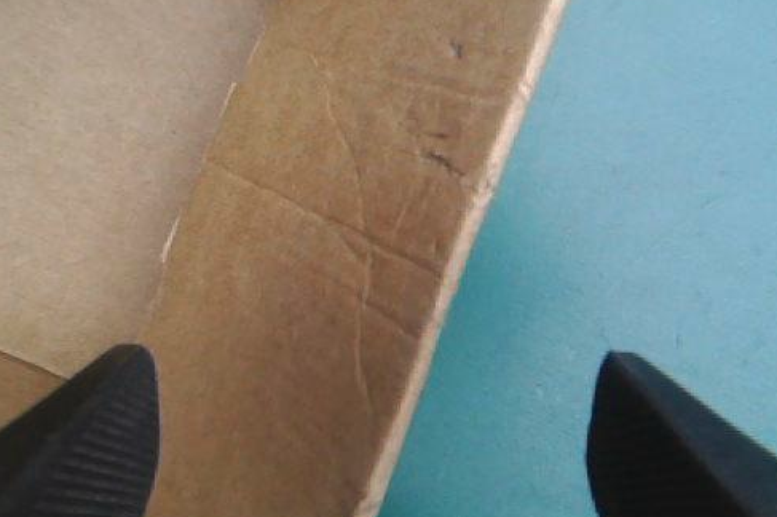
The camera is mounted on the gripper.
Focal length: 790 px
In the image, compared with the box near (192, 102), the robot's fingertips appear lower.
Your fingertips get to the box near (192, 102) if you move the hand 5.8 cm to the left, 1.2 cm up and 14.6 cm forward.
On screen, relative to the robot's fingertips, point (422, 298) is higher.
